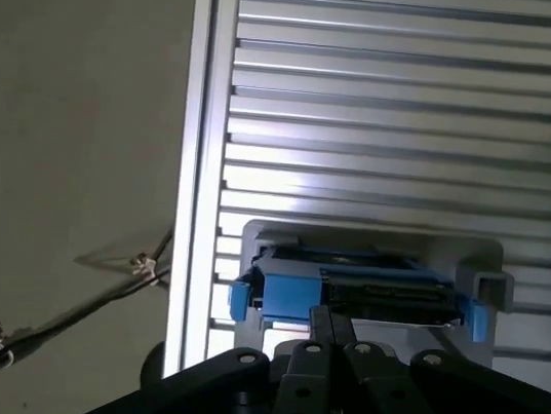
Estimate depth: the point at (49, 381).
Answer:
122.2 centimeters or so.
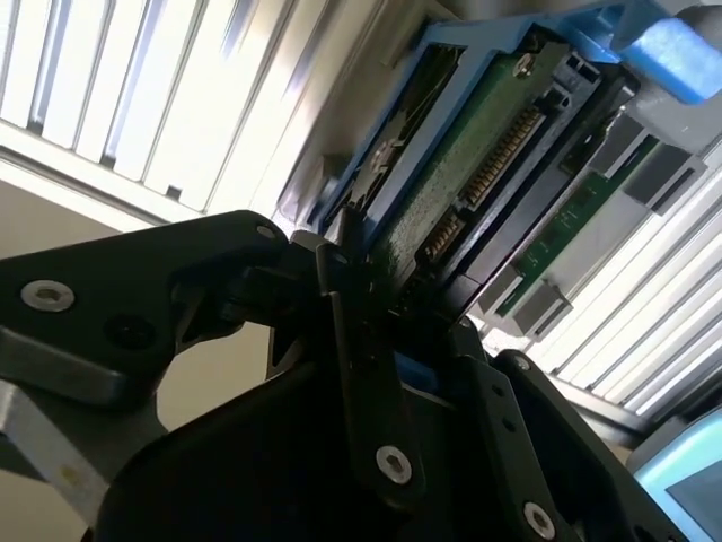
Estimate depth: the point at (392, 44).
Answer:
23.5 centimeters or so.
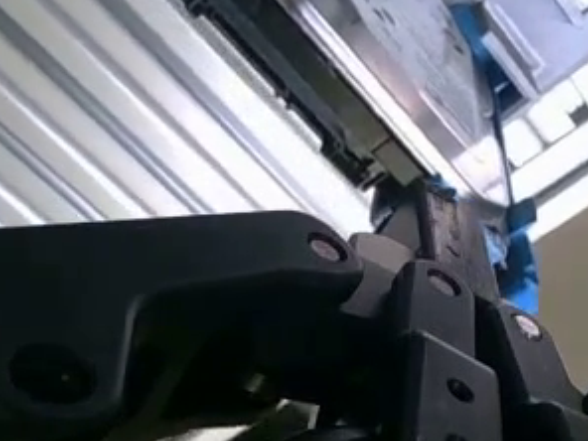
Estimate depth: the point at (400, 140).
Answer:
17.3 centimeters or so.
